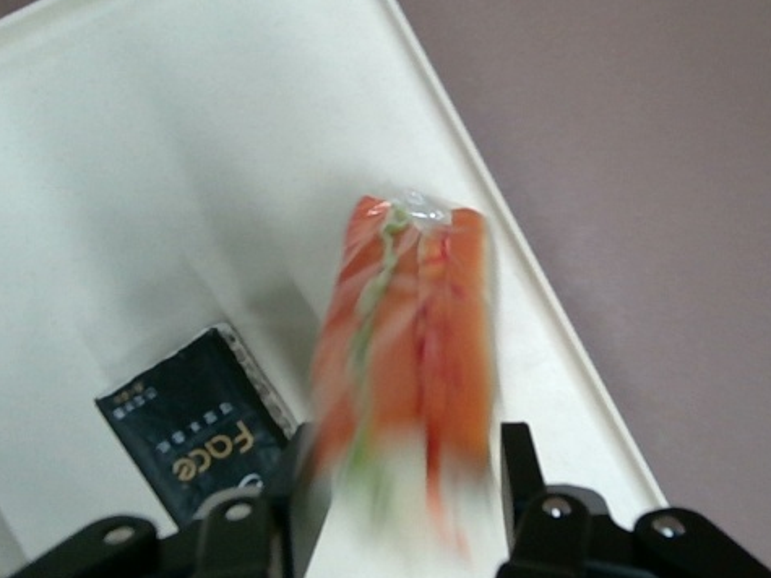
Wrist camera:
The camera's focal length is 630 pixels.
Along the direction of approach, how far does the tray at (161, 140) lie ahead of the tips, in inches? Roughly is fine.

~5 in

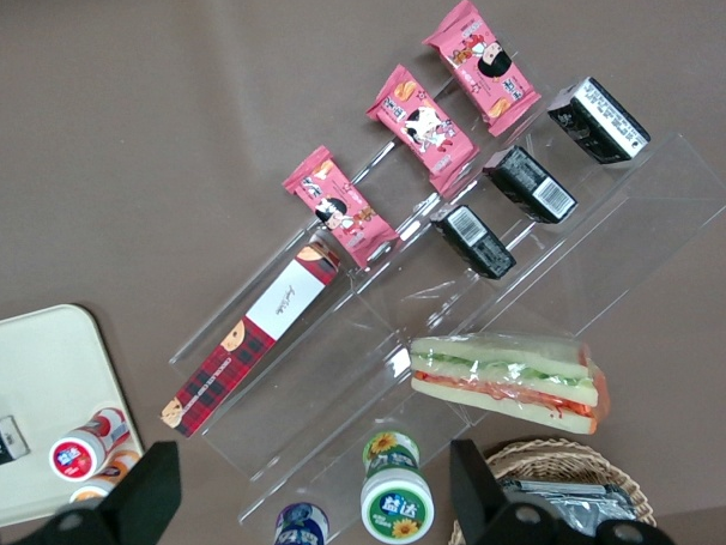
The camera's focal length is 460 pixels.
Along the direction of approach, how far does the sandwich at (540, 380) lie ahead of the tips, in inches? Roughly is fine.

~6 in

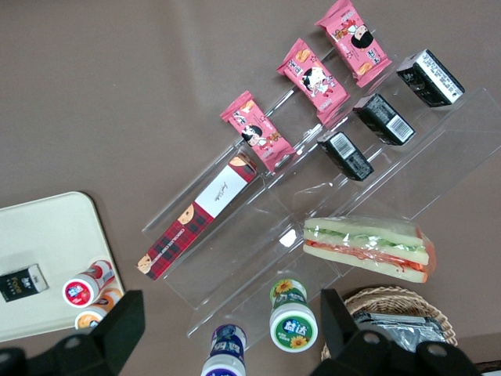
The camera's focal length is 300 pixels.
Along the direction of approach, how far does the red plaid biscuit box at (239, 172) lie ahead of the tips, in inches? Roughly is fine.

~11 in

